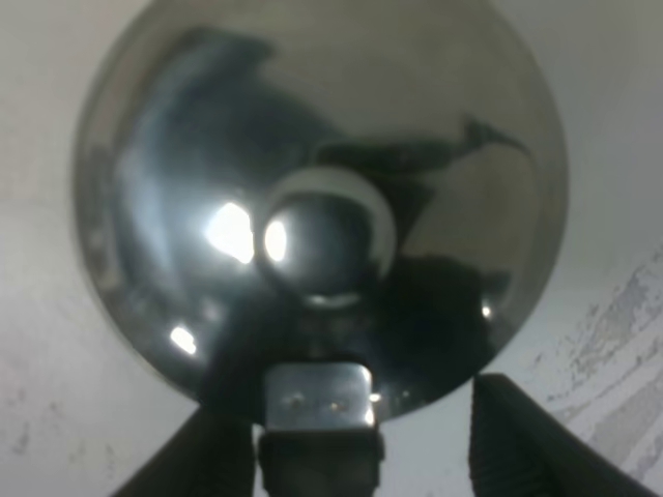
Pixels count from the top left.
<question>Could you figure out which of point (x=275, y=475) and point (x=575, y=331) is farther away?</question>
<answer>point (x=575, y=331)</answer>
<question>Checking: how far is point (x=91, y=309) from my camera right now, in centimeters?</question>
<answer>18.6 centimeters</answer>
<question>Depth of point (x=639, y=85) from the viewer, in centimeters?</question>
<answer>17.5 centimeters</answer>
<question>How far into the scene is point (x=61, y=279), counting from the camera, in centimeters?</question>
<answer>18.4 centimeters</answer>
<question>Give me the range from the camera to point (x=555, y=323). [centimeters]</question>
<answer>19.0 centimeters</answer>
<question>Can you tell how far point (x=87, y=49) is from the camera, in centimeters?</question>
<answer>17.0 centimeters</answer>
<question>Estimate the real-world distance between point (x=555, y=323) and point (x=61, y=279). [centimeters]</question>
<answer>14.6 centimeters</answer>
